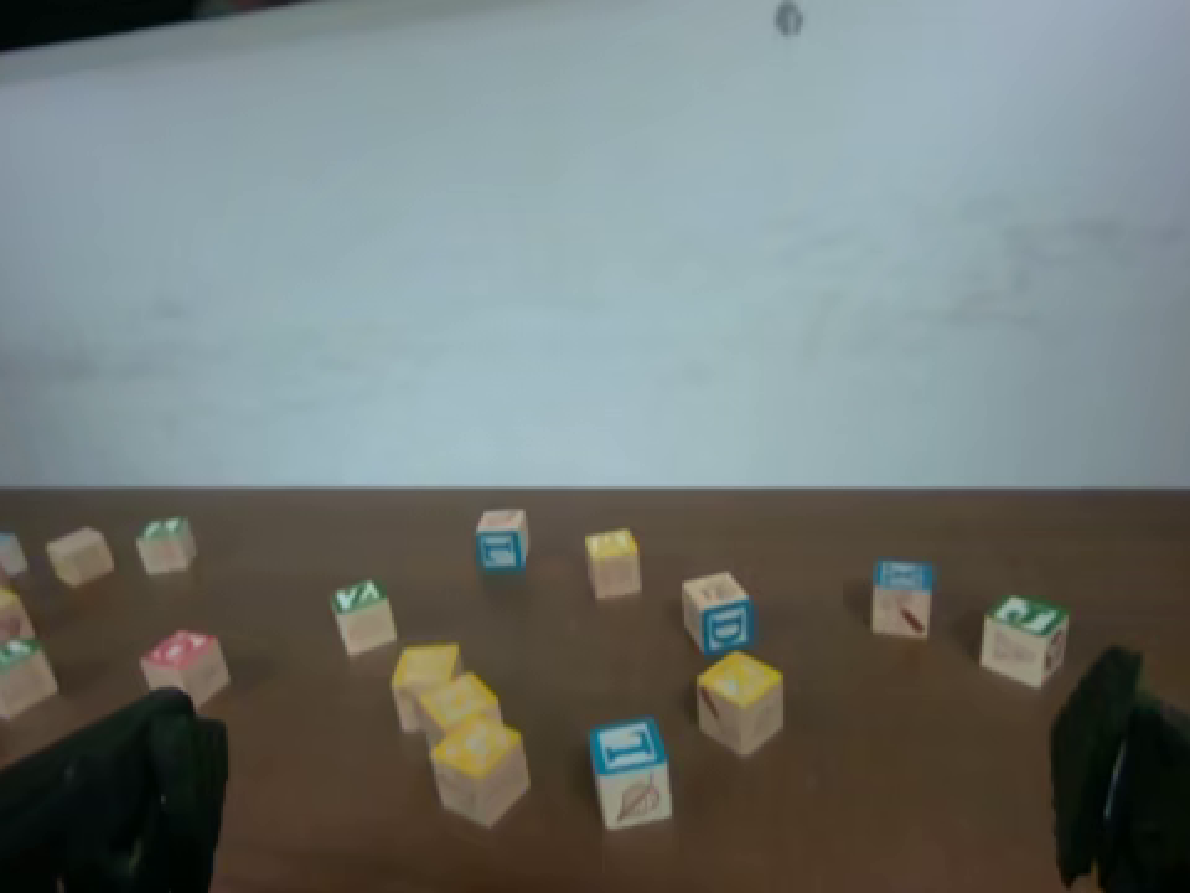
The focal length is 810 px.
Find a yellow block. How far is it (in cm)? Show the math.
Location: (482, 742)
Edges: (453, 768), (497, 724)
Span in the image = √((497 − 453)² + (768 − 724)²) = 62 px
True span ≈ 2.7 cm
Distance = focal length × true span ÷ span in the image = 810 × 2.7 ÷ 62 = 35.3 cm
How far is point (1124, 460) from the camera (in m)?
0.583
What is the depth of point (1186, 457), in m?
0.572
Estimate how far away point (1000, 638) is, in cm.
41.1
